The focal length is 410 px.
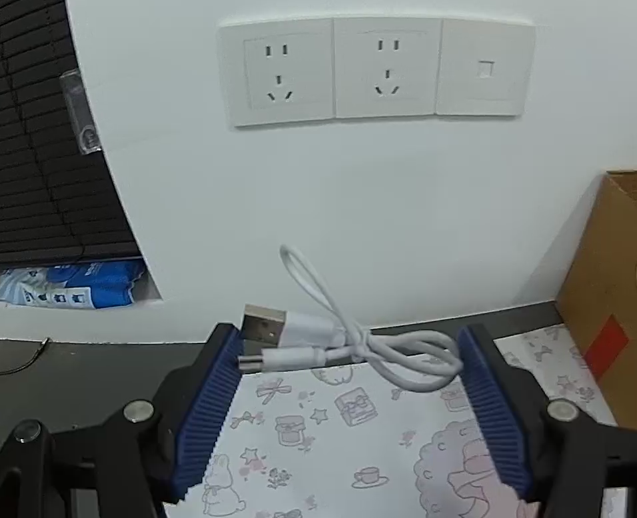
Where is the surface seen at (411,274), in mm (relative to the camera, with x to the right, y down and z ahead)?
(103, 18, 449)

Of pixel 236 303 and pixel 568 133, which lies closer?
pixel 568 133

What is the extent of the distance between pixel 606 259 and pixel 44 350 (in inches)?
29.37

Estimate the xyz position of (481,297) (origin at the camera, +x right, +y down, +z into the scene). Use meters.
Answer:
(0.206, 0.052, 0.490)

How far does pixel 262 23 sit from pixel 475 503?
46.2 centimetres

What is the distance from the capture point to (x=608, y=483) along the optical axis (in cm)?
5.8

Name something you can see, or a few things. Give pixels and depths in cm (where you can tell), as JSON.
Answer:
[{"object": "coiled white USB cable", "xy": [342, 346]}, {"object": "patterned mat", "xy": [342, 489], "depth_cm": 36.3}, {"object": "blue packet", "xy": [75, 283], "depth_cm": 43.4}]

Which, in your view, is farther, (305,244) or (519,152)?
(305,244)

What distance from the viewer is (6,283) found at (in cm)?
43.8

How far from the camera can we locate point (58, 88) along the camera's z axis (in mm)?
308

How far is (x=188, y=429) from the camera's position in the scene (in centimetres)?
7.7

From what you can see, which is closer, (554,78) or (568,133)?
(554,78)

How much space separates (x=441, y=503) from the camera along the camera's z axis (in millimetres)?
339

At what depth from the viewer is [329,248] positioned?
0.412 metres

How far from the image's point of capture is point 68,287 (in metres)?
0.430

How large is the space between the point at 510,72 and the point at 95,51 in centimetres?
33.9

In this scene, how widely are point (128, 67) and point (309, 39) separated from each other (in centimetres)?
14.4

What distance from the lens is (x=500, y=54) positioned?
276mm
